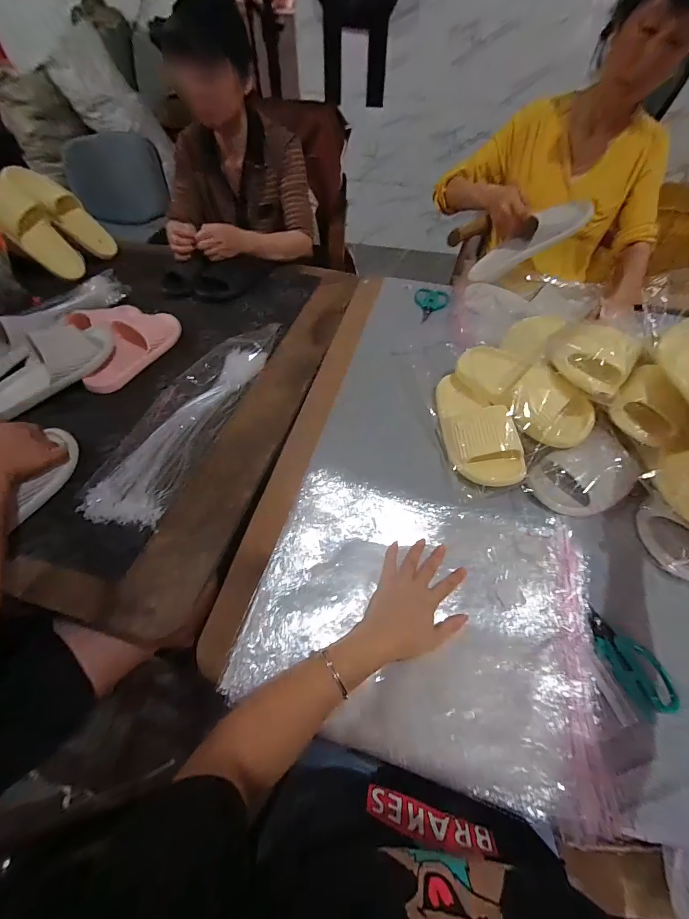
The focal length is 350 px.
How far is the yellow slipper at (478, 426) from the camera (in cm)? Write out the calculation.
Edge pixels: (455, 374), (486, 487)
Physical size parallel to the image plane ≈ 19.8 cm
Size in the image = √((486 - 455)² + (487 - 374)²) = 117 px
Depth = focal length × physical size / size in the image = 350 × 19.8 / 117 = 59.2 cm
